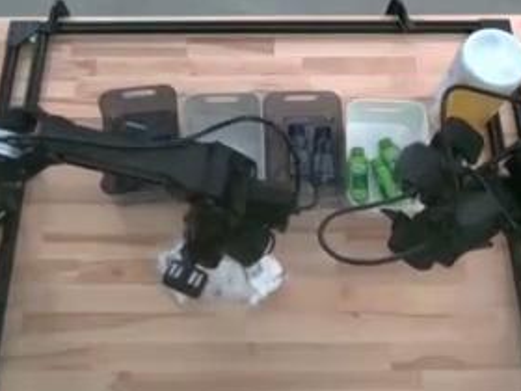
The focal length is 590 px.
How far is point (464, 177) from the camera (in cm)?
66.8
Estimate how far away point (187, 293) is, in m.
0.773
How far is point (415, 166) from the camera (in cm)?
67.6
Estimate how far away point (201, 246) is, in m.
0.811
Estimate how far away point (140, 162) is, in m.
0.673
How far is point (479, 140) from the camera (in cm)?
74.1
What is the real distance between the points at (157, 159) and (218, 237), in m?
0.167
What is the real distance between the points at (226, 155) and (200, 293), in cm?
20.2
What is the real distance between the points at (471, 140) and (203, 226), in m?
0.356
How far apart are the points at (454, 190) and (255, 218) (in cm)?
24.0
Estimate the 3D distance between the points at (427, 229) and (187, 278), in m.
0.324
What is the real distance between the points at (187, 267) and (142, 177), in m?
0.168
